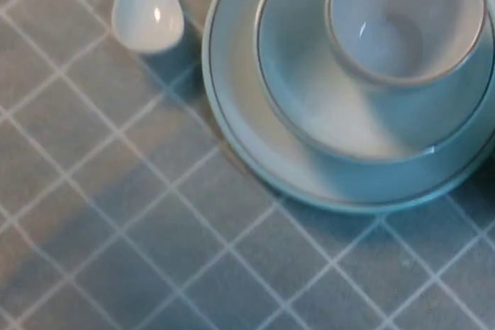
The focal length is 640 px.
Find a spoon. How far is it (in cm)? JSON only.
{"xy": [149, 22], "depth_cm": 37.2}
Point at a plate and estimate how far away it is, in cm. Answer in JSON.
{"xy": [342, 185], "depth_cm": 36.9}
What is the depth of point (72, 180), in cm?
37.3
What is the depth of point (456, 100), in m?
0.343
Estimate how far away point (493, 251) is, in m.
0.391
